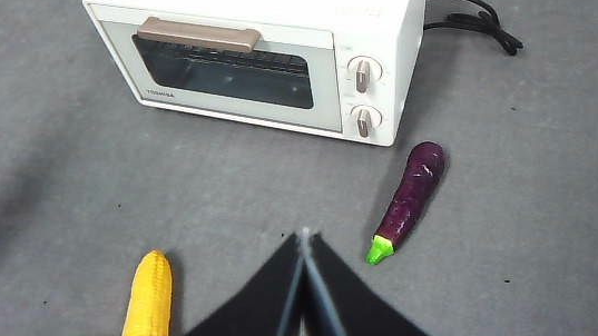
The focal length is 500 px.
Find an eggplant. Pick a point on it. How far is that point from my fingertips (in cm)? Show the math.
Where the fingertips would meet: pixel (308, 244), depth ≈ 13.4 cm
Eggplant: pixel (422, 174), depth ≈ 57.2 cm
Ahead = object depth - fingertip depth = 57.2 - 13.4 = 43.8 cm
Right of the fingertips ≈ 13.0 cm
Down from the fingertips ≈ 0.5 cm
Total distance = √(ahead² + right² + down²) = √(43.8² + 13.0² + 0.5²) = 45.7 cm
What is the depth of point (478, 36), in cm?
76.2
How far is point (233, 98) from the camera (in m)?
0.64
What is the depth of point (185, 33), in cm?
53.0
